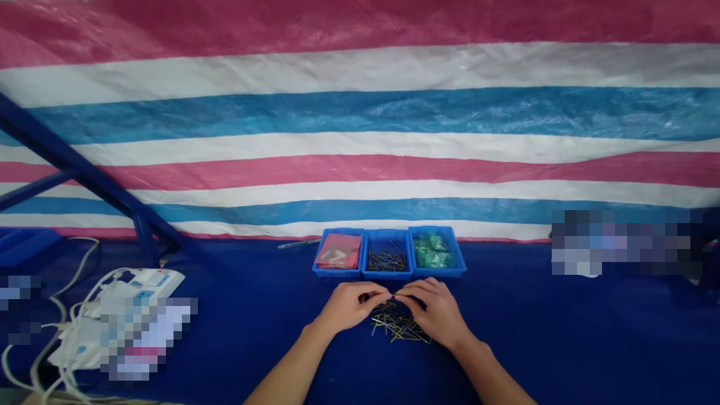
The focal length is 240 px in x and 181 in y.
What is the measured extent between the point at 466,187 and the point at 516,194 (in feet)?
0.33

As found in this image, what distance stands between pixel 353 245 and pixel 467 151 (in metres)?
0.31

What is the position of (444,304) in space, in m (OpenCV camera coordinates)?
(0.126, 0.201, 0.338)

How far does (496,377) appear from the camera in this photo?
282 millimetres

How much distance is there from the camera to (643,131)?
1.124 ft

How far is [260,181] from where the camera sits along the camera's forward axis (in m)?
0.49

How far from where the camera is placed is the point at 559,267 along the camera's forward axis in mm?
417

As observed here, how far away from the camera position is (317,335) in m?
0.34

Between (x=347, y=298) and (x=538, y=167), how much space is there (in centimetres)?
43.3

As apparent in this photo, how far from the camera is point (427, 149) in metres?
0.42

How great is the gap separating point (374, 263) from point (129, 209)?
0.56 metres

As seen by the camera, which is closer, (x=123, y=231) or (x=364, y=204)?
(x=364, y=204)

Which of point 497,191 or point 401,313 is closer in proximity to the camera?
point 401,313

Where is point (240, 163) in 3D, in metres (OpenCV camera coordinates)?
(-0.227, -0.096, 0.462)

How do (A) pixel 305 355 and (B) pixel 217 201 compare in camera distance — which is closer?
(A) pixel 305 355

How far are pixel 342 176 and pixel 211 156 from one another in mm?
247

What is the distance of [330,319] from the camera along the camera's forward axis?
0.35 metres

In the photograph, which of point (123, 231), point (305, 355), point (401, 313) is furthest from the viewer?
point (123, 231)

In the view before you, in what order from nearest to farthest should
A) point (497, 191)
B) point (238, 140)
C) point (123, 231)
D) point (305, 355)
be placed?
point (305, 355), point (238, 140), point (497, 191), point (123, 231)

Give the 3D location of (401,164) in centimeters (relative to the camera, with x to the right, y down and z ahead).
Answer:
(7.6, -9.2, 45.9)

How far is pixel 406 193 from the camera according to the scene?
51.4 centimetres

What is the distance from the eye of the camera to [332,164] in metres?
0.47

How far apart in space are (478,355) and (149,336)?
0.54 meters
